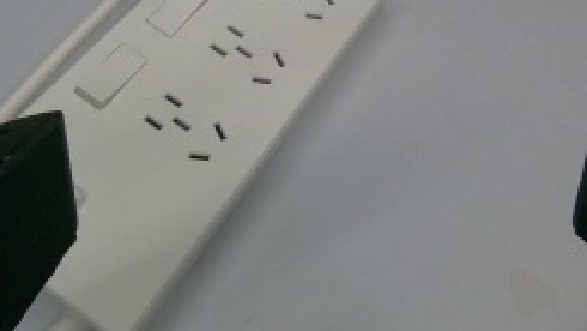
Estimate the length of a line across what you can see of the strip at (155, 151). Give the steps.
Real span ≈ 8.5 cm
Opposite edges: (56, 80), (229, 205)
Apparent span = sqrt((229 - 56)^2 + (205 - 80)^2) = 213 px
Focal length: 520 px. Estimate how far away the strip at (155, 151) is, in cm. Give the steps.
Distance from the camera = focal length * real span / apparent span = 520 * 8.5 / 213 = 20.8 cm
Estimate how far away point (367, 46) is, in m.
0.269
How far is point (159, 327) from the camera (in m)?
0.198
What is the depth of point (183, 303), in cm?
20.3
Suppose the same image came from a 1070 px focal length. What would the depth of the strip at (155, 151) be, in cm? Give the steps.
Distance from the camera = focal length * real span / apparent span = 1070 * 8.5 / 213 = 42.7 cm
